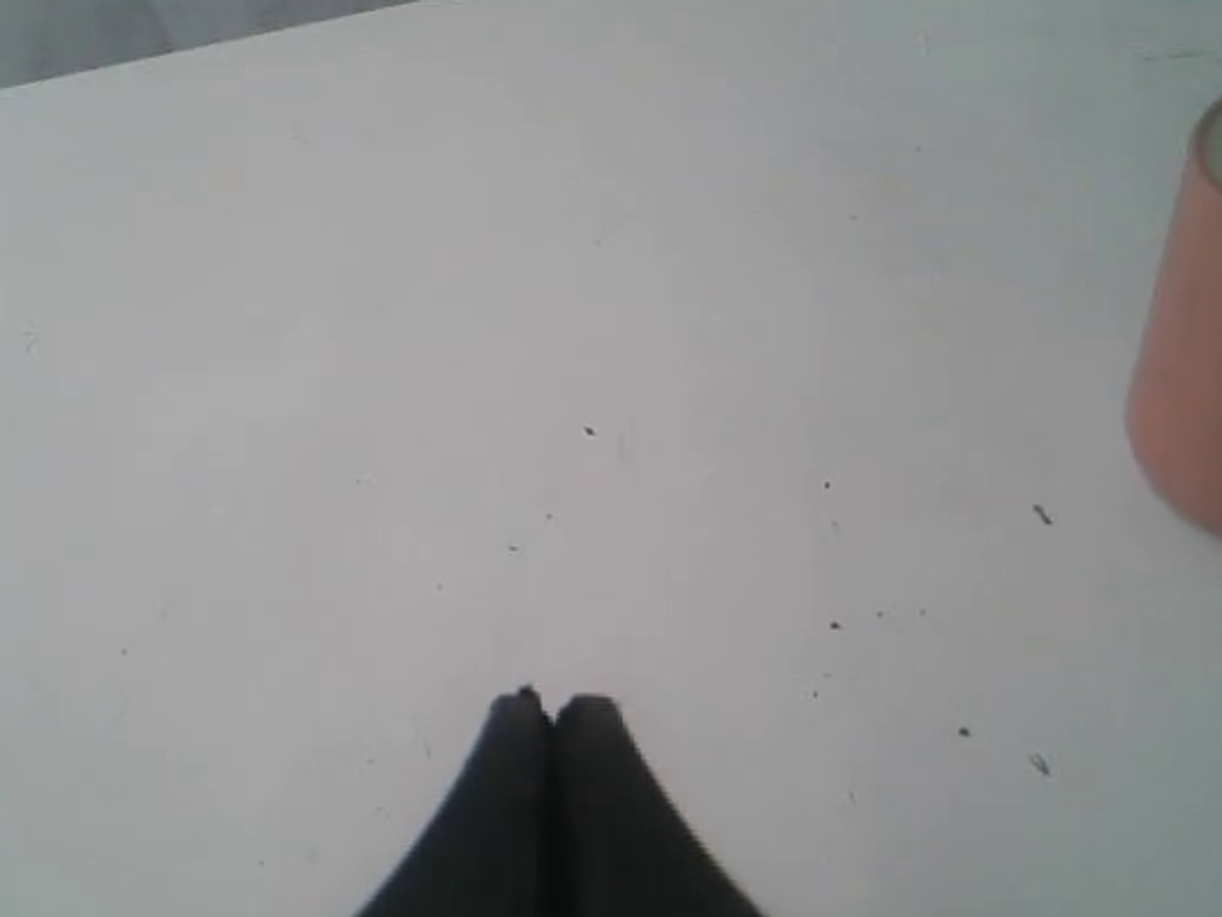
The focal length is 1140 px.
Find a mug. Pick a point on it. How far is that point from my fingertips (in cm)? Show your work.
Where the fingertips would meet: at (553, 778), depth ≈ 12.0 cm
Mug: at (1218, 399), depth ≈ 25.3 cm
Ahead = object depth − fingertip depth = 25.3 − 12.0 = 13.3 cm
Right of the fingertips ≈ 14.8 cm
Down from the fingertips ≈ -4.8 cm
Distance = √(ahead² + right² + down²) = √(13.3² + 14.8² + (-4.8)²) = 20.5 cm
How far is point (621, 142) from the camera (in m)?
0.50
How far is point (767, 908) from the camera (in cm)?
23.1
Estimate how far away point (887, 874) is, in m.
0.23
